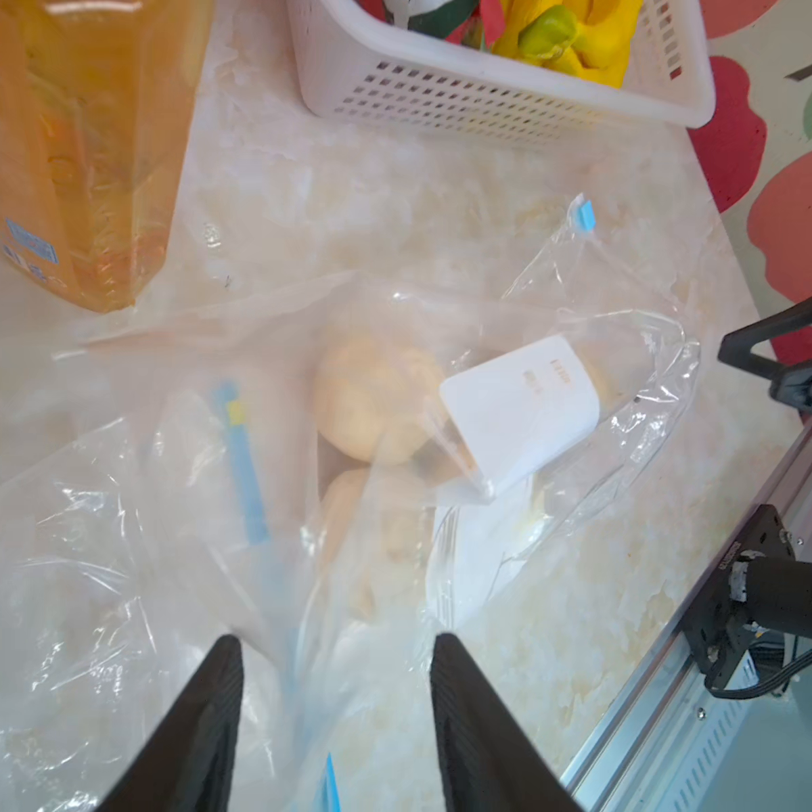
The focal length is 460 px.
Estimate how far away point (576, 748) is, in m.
0.346
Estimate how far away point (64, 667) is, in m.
0.219
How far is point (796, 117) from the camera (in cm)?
51.5
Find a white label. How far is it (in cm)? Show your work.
Pixel: (522, 404)
Endpoints: (497, 357), (554, 458)
Span in the image = √((554 − 497)² + (458 − 357)²) = 116 px
Actual span ≈ 4.8 cm
Depth = focal length × actual span ÷ span in the image = 460 × 4.8 ÷ 116 = 19.0 cm
